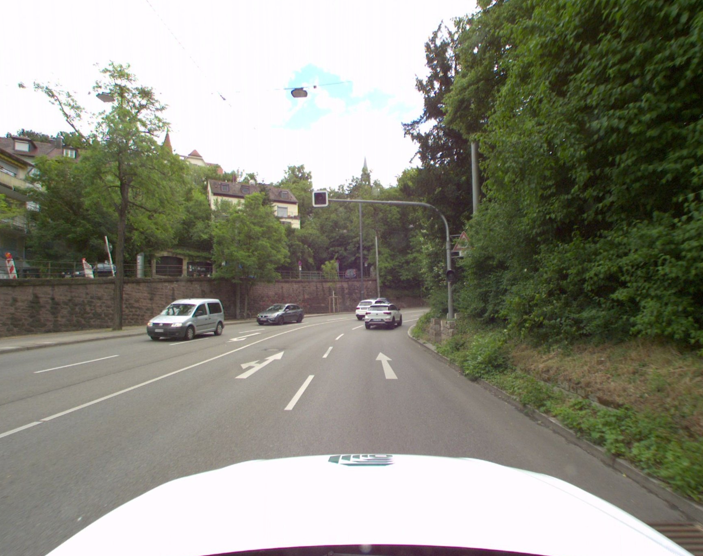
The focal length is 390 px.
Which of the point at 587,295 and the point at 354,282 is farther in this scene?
the point at 354,282

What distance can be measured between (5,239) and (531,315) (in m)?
38.8

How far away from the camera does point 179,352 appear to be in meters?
12.9

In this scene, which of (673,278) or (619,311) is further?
(619,311)

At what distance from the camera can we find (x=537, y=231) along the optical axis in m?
7.74

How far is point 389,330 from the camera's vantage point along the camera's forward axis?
918 inches

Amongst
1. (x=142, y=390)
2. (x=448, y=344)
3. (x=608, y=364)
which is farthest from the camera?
(x=448, y=344)

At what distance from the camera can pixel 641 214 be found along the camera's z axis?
5768 millimetres

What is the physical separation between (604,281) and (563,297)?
68 cm

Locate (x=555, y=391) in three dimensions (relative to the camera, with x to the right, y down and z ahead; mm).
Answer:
(3025, 1673, 5729)

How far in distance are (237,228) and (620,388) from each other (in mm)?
32739

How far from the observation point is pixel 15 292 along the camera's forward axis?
17.9 metres

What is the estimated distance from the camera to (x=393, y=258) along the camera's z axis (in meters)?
54.0

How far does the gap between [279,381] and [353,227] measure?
4574 centimetres

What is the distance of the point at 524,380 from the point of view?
6.57 metres

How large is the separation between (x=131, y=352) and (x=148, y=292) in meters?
15.0

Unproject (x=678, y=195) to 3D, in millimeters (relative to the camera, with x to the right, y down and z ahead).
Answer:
(3889, -954, 4724)

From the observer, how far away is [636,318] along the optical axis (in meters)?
5.15

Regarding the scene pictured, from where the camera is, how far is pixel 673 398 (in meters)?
3.84

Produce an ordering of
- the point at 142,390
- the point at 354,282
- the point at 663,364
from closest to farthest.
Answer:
the point at 663,364, the point at 142,390, the point at 354,282

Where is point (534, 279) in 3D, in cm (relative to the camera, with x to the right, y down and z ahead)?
(362, 4, 780)

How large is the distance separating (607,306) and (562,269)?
1006 millimetres

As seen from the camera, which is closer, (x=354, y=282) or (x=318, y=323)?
(x=318, y=323)
